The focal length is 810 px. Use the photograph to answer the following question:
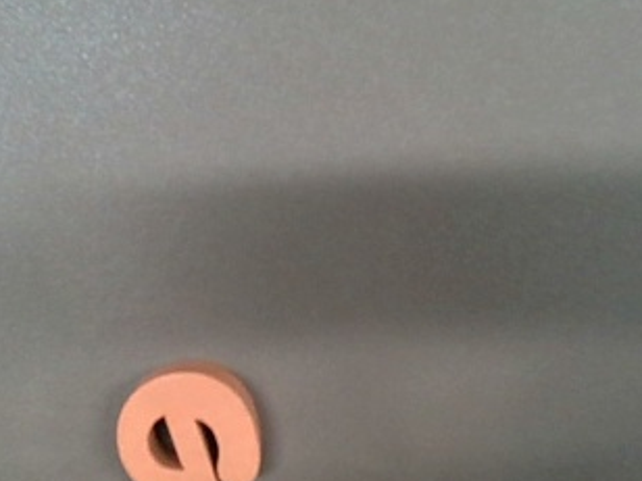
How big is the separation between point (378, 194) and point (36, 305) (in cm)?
6.7

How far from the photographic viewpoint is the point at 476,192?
149 millimetres

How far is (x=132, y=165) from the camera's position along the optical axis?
147 millimetres

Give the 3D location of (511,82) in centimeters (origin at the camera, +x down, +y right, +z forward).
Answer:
(-2.8, 3.4, 14.6)

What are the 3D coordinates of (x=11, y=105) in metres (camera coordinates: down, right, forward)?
(-0.025, -0.057, 0.145)

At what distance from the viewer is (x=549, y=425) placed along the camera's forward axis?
0.507 ft

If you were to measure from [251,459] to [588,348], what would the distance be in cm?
6.6

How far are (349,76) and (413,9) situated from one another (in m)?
0.016

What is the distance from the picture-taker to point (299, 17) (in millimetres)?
144

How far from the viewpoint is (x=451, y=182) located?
0.148 meters

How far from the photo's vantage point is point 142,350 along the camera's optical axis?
151mm

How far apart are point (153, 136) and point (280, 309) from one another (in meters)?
0.040

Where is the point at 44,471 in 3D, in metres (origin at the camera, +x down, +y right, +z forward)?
(0.045, -0.054, 0.153)

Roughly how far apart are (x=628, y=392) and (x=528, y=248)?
0.033 metres

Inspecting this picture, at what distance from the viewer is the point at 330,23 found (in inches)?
5.68

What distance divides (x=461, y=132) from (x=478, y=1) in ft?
0.076

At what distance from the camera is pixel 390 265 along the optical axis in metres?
0.150

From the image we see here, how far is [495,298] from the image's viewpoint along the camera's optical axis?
0.151 meters
